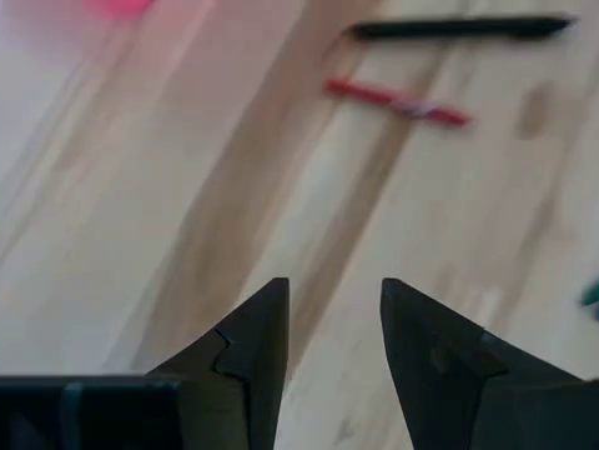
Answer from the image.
| left or right the red crayon at 417,108 | Right |
| fingertip distance (the black pen at 530,26) | 9 inches |
| axial distance tip to the red crayon at 417,108 | 6 inches |
